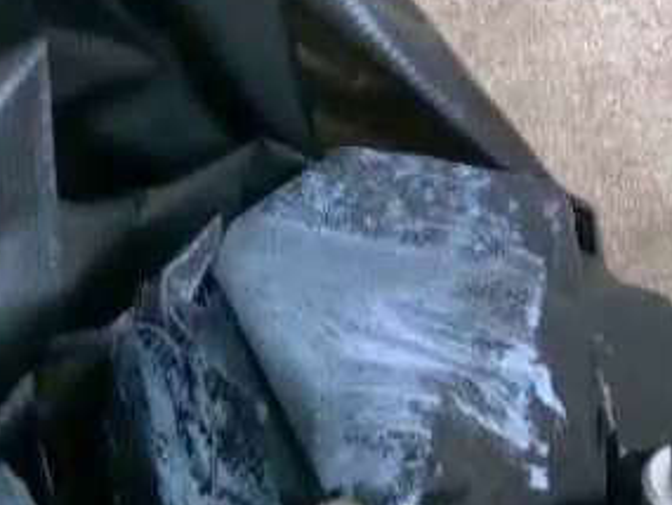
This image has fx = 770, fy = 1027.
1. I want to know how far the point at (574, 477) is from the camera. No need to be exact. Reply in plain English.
That's 93 mm.
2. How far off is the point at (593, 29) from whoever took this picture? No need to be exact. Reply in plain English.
It's roughly 391 mm from the lens.
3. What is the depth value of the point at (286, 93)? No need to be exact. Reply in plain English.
About 138 mm from the camera.
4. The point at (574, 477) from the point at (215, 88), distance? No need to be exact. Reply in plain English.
It's about 77 mm.
